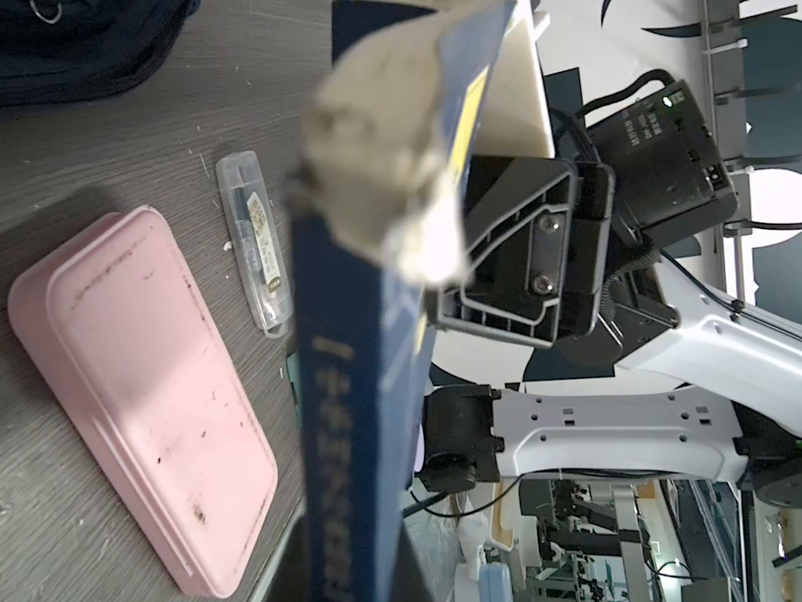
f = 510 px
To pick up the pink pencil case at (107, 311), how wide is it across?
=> Somewhere near 3.6 inches.
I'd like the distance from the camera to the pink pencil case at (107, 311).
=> It's about 9.2 inches away.
